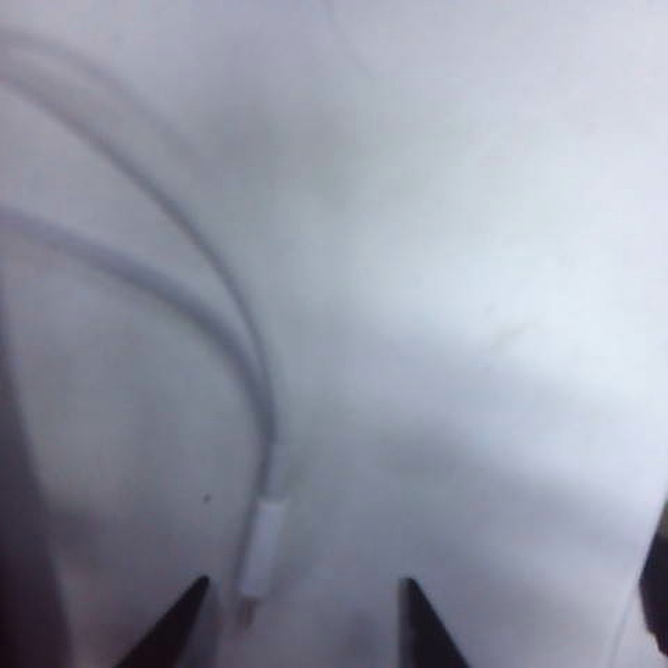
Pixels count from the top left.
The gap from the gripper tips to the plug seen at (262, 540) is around 1.3 in.
